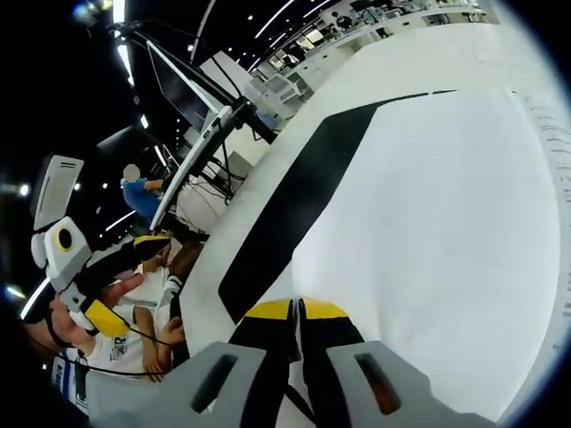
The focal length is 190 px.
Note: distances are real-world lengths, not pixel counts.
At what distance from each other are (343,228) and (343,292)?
0.160ft

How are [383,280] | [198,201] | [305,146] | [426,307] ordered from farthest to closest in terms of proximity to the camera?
[198,201]
[305,146]
[383,280]
[426,307]

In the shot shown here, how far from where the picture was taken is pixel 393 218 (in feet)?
0.36

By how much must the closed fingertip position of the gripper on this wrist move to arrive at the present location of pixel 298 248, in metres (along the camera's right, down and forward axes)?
(0.001, -0.036, 0.034)

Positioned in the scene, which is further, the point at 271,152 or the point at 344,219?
the point at 271,152

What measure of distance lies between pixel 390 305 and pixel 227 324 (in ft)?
0.54

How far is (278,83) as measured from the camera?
2.45 meters

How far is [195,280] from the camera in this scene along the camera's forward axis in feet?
0.99

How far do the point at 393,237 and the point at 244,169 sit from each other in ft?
5.67

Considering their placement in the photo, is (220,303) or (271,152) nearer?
(220,303)

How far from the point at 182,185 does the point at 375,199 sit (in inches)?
12.30

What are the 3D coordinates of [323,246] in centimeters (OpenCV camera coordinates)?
(2.3, 2.1, 14.1)

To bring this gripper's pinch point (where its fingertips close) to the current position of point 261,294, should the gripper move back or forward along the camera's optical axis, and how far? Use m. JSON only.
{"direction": "forward", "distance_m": 0.035}

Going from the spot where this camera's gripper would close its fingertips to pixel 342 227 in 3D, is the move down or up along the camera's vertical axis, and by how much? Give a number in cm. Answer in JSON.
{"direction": "up", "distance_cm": 5.5}

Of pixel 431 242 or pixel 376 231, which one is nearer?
pixel 431 242

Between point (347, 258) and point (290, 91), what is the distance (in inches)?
123.21

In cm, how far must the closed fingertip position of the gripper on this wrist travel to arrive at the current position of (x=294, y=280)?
2.1

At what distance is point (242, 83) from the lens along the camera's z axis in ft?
10.93

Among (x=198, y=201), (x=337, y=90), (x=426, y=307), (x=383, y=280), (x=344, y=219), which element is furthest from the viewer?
(x=198, y=201)

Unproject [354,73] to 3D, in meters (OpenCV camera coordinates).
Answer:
(0.156, -0.367, 0.355)

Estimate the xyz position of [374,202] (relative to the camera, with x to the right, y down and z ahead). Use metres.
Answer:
(0.059, -0.011, 0.128)

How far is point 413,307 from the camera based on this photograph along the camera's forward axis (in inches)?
2.79

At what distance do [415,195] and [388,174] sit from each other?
0.03 m

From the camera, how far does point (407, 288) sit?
7.9 cm

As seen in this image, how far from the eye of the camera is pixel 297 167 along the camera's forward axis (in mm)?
249

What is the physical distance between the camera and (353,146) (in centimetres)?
18.5

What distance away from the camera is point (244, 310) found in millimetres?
164
